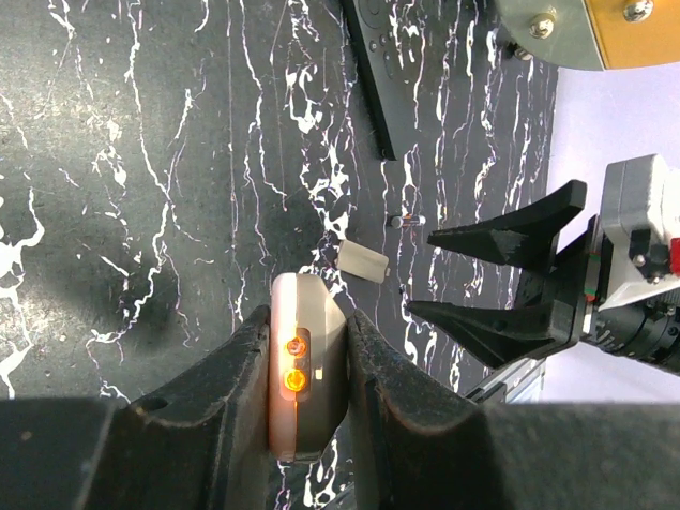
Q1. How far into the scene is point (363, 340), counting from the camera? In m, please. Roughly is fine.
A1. 0.11 metres from the camera.

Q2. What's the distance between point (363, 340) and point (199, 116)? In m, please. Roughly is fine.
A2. The distance is about 0.19 metres.

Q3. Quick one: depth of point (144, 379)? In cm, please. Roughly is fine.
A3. Roughly 25 centimetres from the viewpoint.

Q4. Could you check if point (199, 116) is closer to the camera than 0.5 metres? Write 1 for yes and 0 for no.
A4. 1

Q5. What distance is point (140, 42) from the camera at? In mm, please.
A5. Estimated at 220 millimetres.

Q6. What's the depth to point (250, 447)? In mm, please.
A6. 87 millimetres, roughly.

